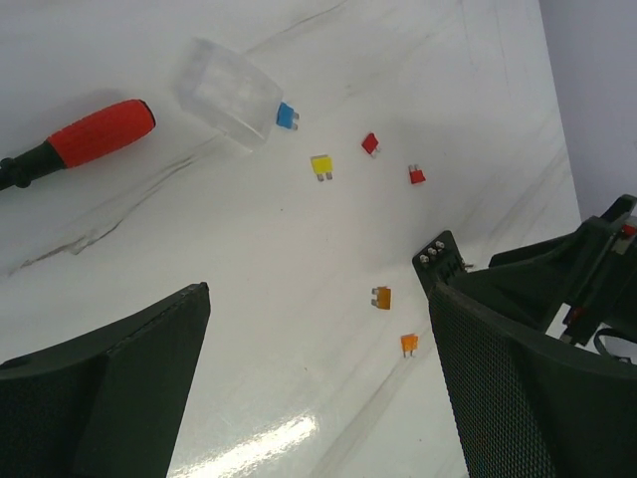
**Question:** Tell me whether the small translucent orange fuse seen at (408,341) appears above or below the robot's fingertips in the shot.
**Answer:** below

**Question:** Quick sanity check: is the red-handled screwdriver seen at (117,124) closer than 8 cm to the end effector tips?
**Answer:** no

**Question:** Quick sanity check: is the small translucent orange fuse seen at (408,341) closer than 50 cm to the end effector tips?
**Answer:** yes

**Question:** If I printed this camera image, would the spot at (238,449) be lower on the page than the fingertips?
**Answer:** yes

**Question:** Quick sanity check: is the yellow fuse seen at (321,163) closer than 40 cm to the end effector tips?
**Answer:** yes

